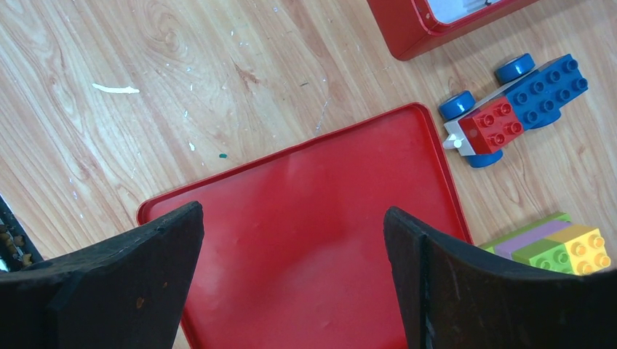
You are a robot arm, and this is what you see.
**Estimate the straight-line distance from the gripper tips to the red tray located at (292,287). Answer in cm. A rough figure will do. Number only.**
13

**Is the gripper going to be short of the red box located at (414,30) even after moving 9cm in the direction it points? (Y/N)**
Y

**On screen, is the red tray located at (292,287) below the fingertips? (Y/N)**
Y

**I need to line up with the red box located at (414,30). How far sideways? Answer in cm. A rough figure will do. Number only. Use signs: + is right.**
+8

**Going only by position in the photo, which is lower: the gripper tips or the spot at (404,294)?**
the spot at (404,294)

